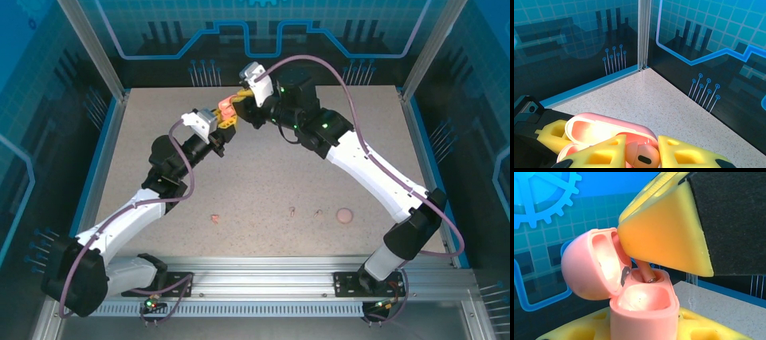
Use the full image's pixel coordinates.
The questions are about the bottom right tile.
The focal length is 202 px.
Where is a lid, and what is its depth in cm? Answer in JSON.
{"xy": [587, 266], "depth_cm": 5.7}
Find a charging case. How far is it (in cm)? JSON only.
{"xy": [642, 320], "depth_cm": 5.1}
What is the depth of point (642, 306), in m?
0.066
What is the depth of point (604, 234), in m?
0.079
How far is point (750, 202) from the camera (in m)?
0.062
